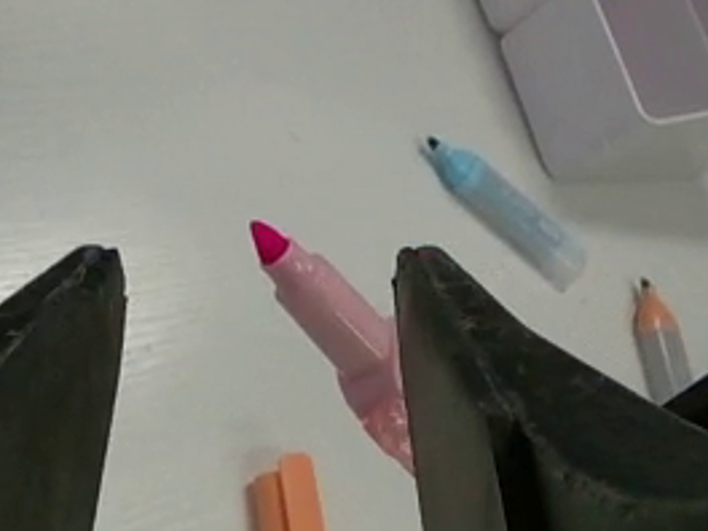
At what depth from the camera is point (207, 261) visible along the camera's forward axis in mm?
421

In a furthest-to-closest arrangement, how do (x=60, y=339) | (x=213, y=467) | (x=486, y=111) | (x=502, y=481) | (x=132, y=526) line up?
(x=486, y=111) → (x=213, y=467) → (x=132, y=526) → (x=60, y=339) → (x=502, y=481)

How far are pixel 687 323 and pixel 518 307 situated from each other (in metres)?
0.126

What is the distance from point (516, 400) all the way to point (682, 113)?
1.608 ft

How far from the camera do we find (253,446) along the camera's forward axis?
400 millimetres

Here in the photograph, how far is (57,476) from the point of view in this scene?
113 millimetres

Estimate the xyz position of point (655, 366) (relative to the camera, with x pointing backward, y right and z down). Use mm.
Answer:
(-548, 152, 50)

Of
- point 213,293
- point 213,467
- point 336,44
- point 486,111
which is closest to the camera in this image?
point 213,467

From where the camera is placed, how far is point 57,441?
112 millimetres

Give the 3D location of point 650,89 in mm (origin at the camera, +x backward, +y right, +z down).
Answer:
(-557, 157, -94)

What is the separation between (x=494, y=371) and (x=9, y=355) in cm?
4.5

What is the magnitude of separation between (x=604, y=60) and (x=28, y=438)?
472 millimetres

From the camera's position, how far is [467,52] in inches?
22.63

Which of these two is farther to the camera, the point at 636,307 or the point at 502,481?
the point at 636,307

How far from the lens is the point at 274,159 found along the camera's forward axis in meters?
0.462

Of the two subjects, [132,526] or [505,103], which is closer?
[132,526]

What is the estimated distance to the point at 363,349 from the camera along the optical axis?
17.8cm

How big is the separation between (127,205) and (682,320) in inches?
12.75

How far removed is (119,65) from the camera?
433mm

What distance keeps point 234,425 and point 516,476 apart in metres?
0.333

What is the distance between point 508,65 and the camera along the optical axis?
586 mm

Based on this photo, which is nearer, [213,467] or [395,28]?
[213,467]

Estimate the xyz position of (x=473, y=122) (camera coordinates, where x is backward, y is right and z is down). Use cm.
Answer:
(-55.2, 6.2, -7.6)
